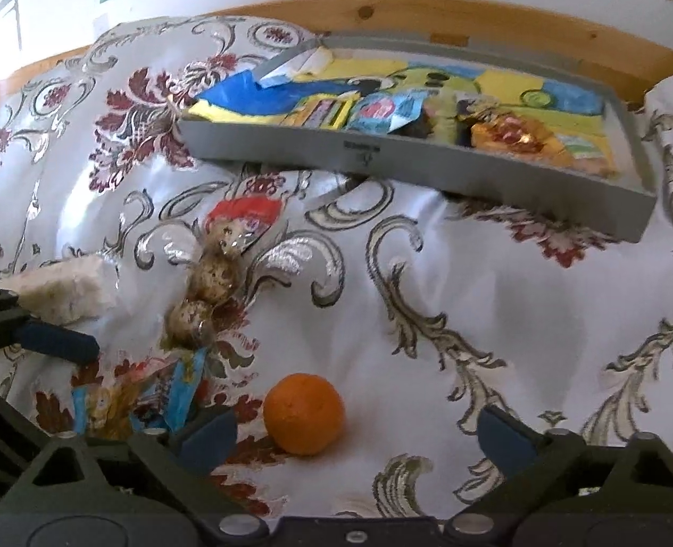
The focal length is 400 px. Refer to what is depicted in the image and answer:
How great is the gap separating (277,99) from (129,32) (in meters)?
0.251

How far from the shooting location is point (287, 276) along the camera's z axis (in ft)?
0.697

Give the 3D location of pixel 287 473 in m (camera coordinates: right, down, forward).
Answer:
(-0.021, 0.083, 0.150)

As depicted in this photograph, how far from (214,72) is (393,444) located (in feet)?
1.227

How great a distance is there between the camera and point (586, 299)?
167 millimetres

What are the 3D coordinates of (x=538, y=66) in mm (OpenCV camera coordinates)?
(211, -229, 346)

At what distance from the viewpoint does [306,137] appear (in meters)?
0.251

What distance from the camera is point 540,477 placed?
0.062 metres

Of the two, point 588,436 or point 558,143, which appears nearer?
point 588,436

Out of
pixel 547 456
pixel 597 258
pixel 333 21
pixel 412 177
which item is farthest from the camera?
pixel 333 21

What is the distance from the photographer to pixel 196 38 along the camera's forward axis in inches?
14.88

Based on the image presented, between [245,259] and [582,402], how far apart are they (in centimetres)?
19.7

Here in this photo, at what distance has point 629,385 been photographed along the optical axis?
5.89 inches

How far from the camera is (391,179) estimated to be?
24.7 centimetres

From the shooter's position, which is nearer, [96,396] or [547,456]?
[547,456]

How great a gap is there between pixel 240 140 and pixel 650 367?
29.9cm

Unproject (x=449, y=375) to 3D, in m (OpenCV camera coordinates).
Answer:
(0.054, 0.049, 0.181)

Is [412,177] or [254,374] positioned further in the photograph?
[412,177]

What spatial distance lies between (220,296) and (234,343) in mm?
28

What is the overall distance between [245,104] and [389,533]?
1.208ft

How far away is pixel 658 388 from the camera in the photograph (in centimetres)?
14.2

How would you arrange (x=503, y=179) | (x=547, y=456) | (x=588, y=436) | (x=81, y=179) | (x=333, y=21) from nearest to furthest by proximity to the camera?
(x=547, y=456) < (x=588, y=436) < (x=503, y=179) < (x=81, y=179) < (x=333, y=21)

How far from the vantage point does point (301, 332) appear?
0.689ft
